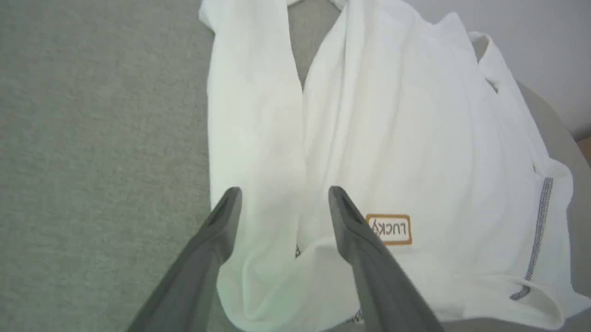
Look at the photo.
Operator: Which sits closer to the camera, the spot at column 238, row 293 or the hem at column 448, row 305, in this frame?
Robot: the spot at column 238, row 293
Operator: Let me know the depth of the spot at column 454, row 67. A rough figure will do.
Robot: 28 centimeters
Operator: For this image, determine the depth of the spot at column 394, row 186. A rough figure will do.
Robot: 18 centimeters
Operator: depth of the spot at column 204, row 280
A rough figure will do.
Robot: 6 centimeters
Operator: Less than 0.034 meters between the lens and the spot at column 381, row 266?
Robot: no
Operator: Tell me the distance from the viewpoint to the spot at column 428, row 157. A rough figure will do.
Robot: 20 centimeters
